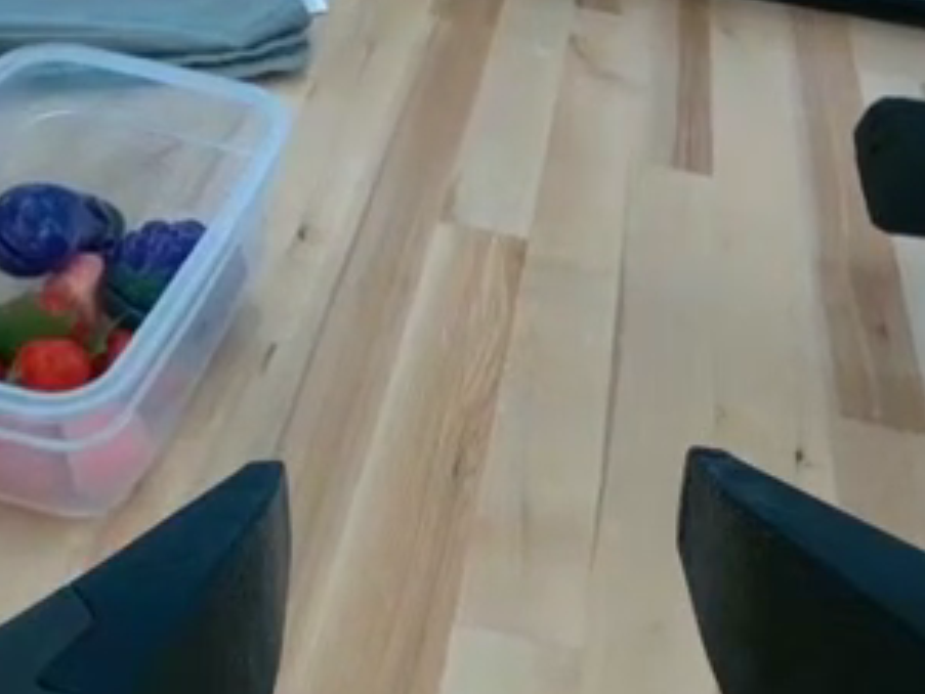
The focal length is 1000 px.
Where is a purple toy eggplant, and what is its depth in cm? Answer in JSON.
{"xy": [47, 222], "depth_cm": 38.0}
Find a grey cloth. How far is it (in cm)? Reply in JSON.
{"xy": [204, 13], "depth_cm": 56.6}
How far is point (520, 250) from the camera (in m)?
0.47
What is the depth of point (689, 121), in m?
0.56
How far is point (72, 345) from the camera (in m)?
0.35
